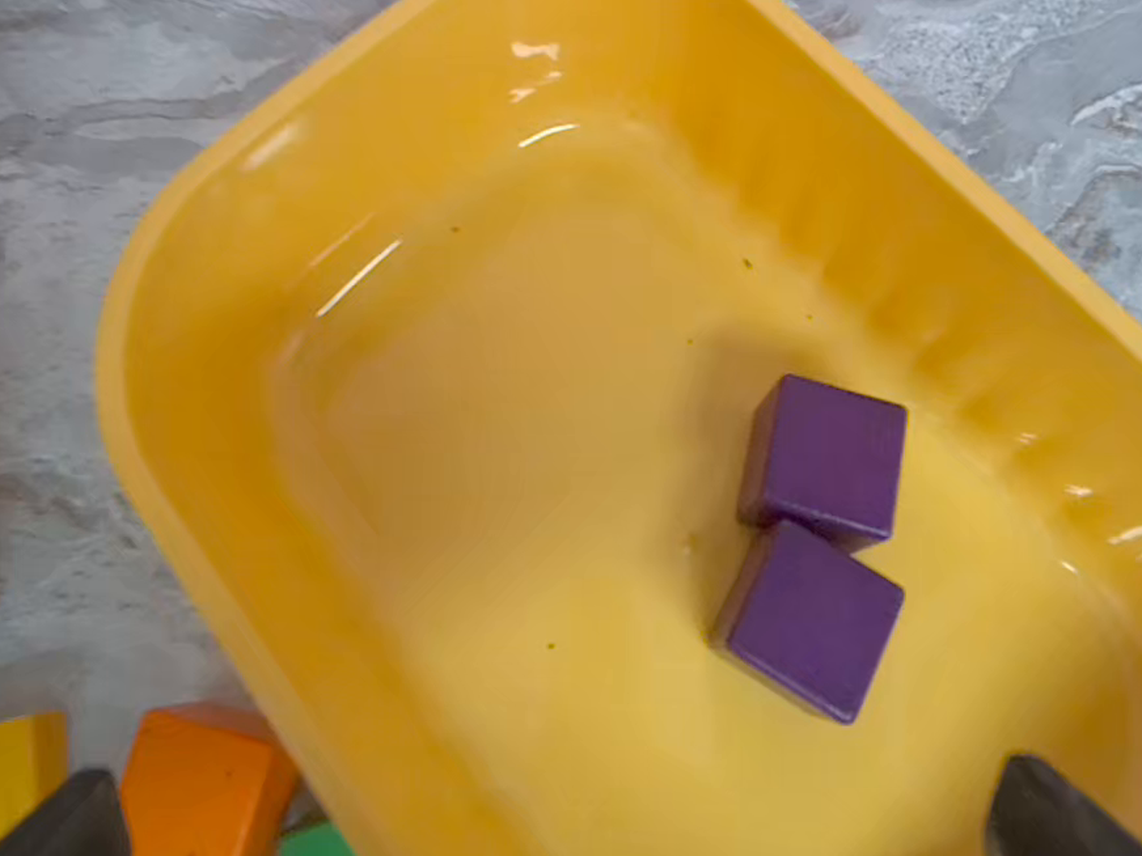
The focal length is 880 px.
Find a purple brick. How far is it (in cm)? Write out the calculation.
Position in the image: (810, 614)
Edge pixels: (774, 681), (848, 556)
Size in pixels = sqrt((848 - 774)**2 + (681 - 556)**2) = 145 px
True size ~ 2.9 cm
Distance = focal length * true size / size in pixels = 880 * 2.9 / 145 = 17.6 cm
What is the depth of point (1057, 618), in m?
0.211
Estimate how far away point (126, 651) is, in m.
0.216
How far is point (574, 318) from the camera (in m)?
0.238
